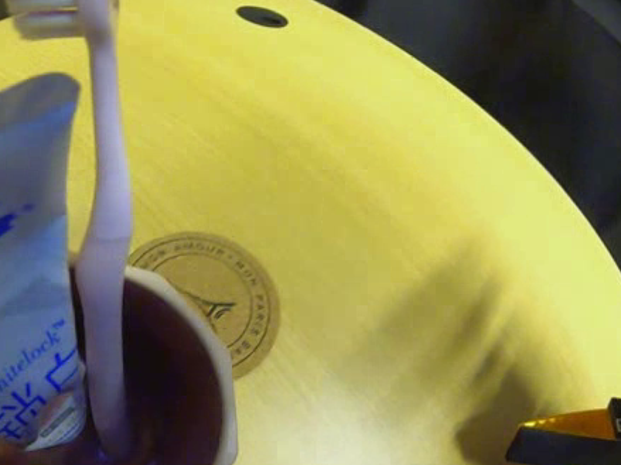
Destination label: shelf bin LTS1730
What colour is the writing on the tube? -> The writing on the tube is blue.
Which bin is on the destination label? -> LTS1730
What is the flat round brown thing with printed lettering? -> A coaster
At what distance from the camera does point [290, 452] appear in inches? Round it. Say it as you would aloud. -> Eight inches
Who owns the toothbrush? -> I can't tell from the photo who owns the toothbrush.
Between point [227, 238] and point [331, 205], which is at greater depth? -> Point [331, 205]
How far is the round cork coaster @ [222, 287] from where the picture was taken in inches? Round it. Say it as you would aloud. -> Nine inches
